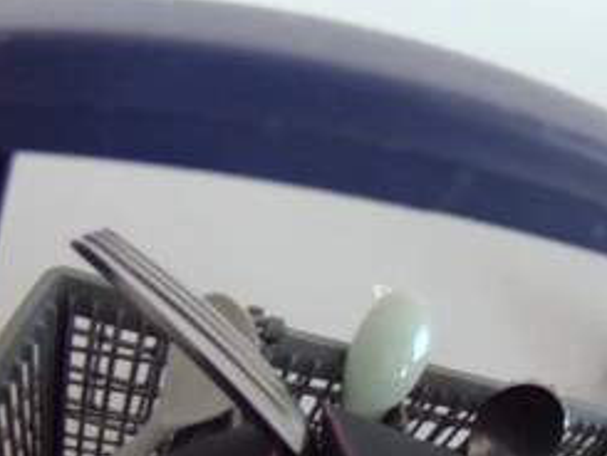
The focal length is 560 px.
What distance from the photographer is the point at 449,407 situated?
0.545 ft

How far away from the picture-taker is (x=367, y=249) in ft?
1.49

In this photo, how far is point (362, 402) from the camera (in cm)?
15.3

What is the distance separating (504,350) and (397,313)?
0.29m

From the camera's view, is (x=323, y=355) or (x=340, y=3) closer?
(x=323, y=355)

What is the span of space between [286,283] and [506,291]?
0.741ft

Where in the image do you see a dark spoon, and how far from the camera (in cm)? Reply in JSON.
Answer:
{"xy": [516, 420], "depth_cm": 15.8}

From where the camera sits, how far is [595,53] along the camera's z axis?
0.58m

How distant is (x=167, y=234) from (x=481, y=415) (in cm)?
26.2

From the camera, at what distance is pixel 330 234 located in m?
0.45

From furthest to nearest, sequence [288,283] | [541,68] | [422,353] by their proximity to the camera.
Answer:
[541,68], [288,283], [422,353]

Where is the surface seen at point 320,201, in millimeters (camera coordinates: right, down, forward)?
(15, -23, 491)

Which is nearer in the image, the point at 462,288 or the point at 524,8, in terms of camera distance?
the point at 462,288

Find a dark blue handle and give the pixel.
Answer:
(358, 117)

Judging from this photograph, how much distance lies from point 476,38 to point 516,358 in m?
0.36

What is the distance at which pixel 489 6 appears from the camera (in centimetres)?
56.3

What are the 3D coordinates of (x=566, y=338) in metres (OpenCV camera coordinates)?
(0.237, 0.096, 0.460)

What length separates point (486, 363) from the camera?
38.5cm

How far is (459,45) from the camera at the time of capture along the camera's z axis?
58.7 cm
